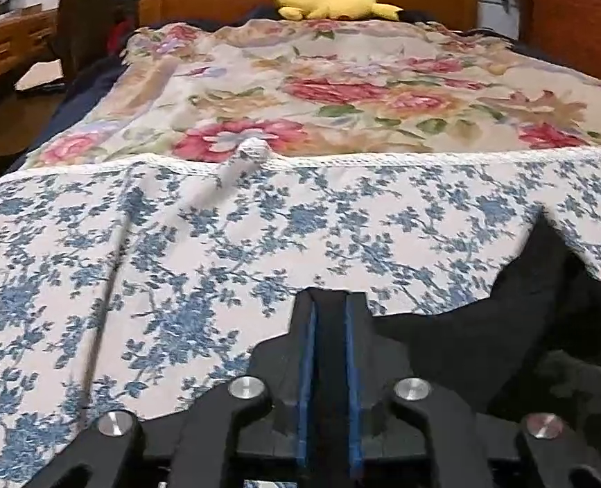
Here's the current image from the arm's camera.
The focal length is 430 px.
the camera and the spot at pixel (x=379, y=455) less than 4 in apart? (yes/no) Yes.
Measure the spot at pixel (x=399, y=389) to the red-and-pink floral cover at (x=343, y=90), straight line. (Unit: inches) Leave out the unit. 33.3
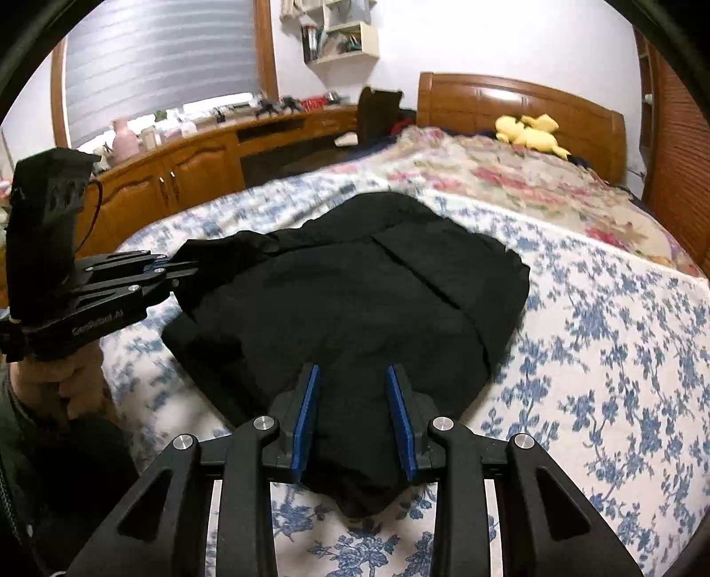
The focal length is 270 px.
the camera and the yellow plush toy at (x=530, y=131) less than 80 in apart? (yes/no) Yes.
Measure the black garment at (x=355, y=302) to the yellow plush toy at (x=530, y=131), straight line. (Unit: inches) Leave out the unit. 66.7
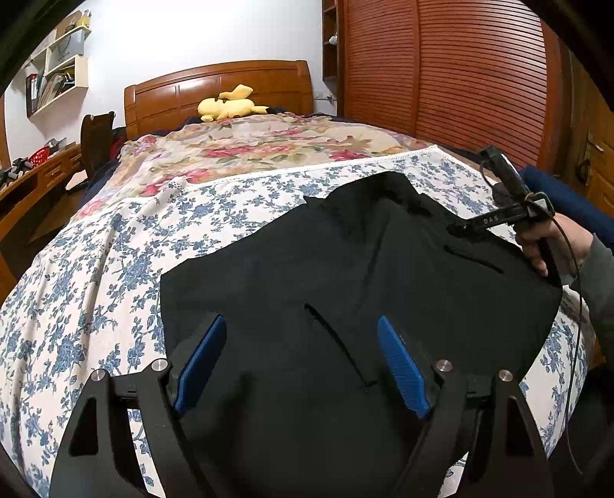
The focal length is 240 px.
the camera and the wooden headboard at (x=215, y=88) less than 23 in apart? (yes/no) No.
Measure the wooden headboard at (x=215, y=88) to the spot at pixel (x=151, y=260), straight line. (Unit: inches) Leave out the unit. 60.3
